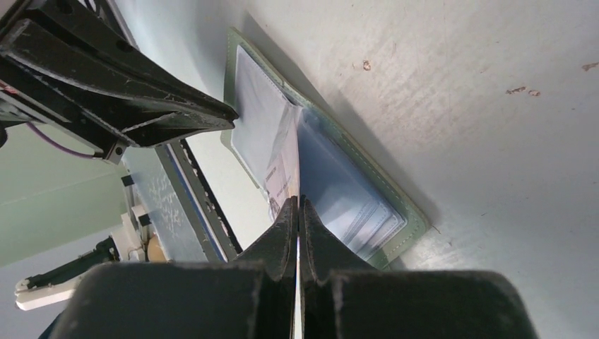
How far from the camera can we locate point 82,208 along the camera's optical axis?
164.6 cm

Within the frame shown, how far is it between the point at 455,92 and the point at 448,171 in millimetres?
29

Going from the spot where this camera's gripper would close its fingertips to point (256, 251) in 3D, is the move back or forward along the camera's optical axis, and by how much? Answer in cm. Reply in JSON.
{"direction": "back", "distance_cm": 6.6}

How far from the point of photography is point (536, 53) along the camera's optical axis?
83mm

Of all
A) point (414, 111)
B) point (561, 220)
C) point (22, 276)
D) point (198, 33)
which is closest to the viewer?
point (561, 220)

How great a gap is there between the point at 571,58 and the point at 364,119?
0.241 feet

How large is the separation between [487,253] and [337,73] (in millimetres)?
97

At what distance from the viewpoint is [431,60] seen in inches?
4.18

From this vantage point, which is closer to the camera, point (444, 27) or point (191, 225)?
point (444, 27)

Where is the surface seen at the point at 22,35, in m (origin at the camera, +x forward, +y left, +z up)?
(0.155, 0.144, 0.069)

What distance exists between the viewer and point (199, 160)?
0.34 m

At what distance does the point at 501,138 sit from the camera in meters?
0.10

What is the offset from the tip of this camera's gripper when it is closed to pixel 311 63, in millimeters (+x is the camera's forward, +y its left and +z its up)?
(4, -6, 71)

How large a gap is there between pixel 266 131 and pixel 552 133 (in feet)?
0.47

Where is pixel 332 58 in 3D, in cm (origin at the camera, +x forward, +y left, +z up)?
(14.2, -1.4, 5.2)

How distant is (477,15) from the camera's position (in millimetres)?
91

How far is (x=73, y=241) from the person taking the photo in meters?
1.78

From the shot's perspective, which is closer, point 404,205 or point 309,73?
point 404,205

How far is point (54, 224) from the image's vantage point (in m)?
1.60

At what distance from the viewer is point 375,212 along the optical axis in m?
0.14

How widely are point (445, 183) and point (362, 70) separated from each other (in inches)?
2.27

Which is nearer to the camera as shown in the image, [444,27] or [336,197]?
[444,27]

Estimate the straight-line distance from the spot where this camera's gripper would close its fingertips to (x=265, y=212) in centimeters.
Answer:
10.5

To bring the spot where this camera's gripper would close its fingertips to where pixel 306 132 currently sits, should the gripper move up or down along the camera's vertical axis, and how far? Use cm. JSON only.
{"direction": "up", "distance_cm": 3.6}

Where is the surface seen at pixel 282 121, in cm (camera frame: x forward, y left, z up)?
(17.4, 1.1, 2.8)

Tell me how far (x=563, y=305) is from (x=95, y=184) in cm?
188.3

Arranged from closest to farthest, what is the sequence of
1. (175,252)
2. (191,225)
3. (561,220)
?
(561,220) → (191,225) → (175,252)
